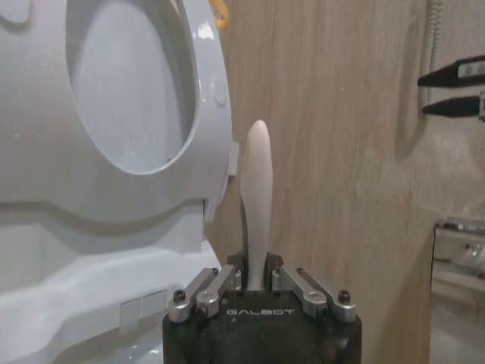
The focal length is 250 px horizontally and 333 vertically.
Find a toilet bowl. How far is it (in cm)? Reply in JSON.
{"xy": [118, 151], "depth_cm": 41.8}
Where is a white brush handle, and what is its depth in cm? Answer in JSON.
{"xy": [256, 170], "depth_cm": 18.0}
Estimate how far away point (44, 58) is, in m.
0.280
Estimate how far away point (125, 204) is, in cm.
37.8
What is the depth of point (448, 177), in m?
0.518
